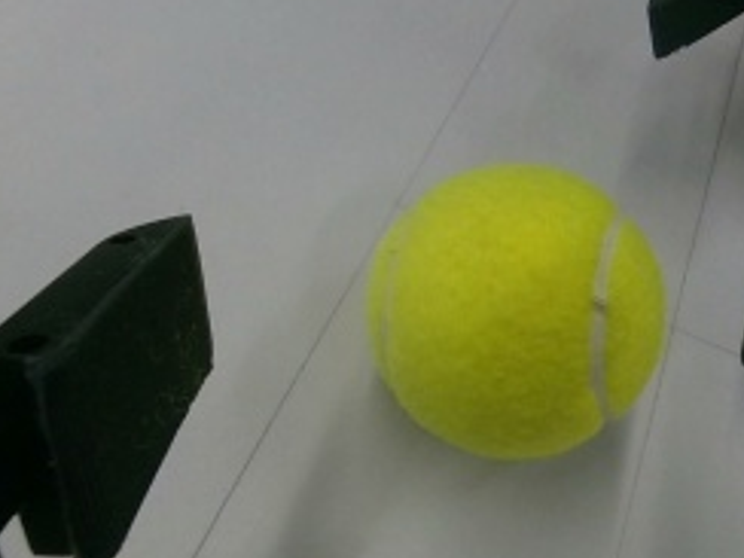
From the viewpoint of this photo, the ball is 12.2cm away.
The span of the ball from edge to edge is 6.0cm.
